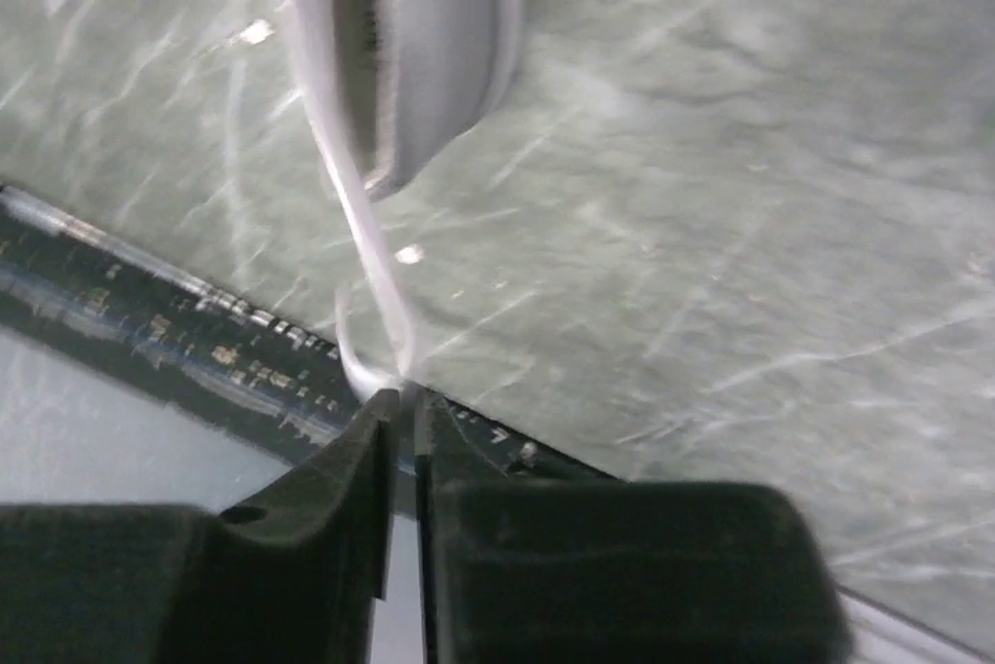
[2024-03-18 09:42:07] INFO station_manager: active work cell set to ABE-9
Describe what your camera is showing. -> Your dark gripper fingers are at a thin white cord or strap near the worn dark edge of a scuffed grey-green surface, with a rounded grey object at the top of the view.
Sideways, where's the spot at (x=429, y=69) compared to the fingertips? -> right: 0.5 cm
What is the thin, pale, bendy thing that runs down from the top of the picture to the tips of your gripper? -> It looks like a white cord or strap.
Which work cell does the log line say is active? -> The log line says the active work cell is ABE-9.
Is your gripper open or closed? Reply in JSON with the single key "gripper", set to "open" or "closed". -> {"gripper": "closed"}
Quick check: fingertips to the spot at (x=429, y=69), along the approach axis, how far? -> 7.5 cm
